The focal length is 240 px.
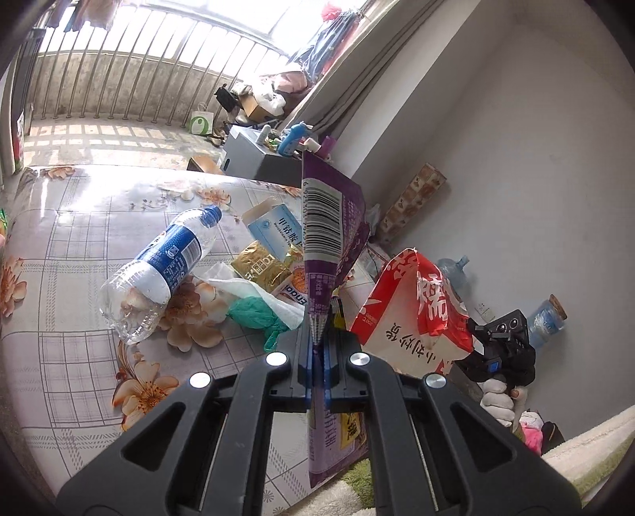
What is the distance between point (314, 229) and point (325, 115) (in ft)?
5.429

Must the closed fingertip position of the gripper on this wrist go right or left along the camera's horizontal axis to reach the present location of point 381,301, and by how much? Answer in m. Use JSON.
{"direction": "right", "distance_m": 0.057}

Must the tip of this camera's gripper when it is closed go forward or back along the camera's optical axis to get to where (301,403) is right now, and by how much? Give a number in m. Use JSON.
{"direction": "back", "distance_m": 0.063}

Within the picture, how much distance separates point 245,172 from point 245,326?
1009mm

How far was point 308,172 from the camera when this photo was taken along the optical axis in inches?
4.20

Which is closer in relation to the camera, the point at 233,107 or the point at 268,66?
the point at 233,107

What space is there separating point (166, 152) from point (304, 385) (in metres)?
1.849

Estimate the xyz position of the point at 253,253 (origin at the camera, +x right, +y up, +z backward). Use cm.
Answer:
(-9.3, -0.1, -33.7)

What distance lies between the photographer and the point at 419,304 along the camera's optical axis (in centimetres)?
20.6

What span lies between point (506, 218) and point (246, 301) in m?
1.798

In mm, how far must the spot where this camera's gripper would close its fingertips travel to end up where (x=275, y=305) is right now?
149

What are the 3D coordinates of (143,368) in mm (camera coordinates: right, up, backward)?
(-179, -117, -177)

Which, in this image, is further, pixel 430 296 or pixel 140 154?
pixel 140 154

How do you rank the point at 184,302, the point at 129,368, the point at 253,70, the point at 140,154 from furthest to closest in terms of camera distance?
the point at 253,70 → the point at 140,154 → the point at 184,302 → the point at 129,368

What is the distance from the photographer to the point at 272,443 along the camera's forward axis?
0.193 metres

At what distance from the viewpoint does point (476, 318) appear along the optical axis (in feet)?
5.010

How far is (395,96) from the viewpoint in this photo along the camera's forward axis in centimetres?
123.6

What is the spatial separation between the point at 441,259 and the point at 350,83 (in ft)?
4.468

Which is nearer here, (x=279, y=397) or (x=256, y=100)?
(x=279, y=397)

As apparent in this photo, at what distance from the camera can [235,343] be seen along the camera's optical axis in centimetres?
26.6

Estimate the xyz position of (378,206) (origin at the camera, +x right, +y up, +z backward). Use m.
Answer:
(0.430, 0.339, -1.749)

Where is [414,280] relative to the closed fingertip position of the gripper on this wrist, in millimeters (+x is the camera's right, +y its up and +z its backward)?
(87, 10, -81)

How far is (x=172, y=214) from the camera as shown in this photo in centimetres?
35.5

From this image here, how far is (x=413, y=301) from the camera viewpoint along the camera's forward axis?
0.209 m

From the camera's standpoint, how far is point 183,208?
378 millimetres

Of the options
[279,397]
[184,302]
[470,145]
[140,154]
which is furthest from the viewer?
[470,145]

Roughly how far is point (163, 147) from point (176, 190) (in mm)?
1476
